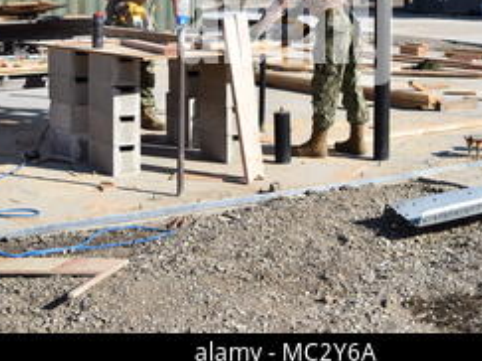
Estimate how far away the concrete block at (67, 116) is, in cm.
935.9
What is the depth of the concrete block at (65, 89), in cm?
941.4
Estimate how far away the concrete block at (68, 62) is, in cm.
943.0
